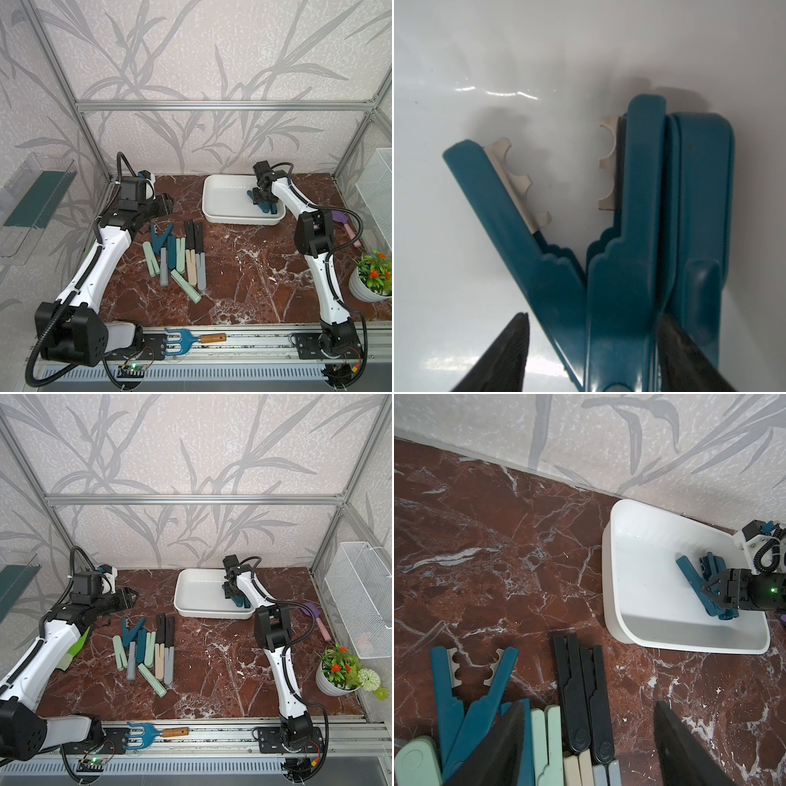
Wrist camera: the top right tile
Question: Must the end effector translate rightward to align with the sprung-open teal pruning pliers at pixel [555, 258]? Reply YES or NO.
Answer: NO

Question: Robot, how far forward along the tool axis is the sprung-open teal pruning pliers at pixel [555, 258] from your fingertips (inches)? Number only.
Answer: 0.5

